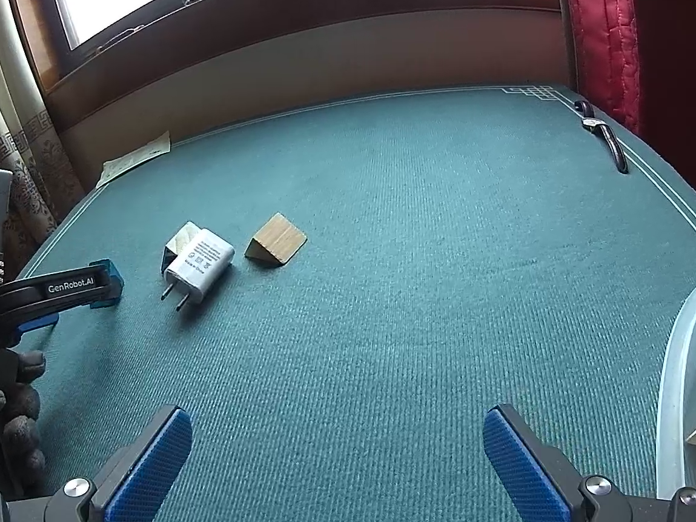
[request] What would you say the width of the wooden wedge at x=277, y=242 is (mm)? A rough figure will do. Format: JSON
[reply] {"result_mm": 37}
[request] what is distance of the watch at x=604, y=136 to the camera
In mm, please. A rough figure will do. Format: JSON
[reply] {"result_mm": 268}
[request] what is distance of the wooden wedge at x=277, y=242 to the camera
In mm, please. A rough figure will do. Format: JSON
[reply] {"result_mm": 245}
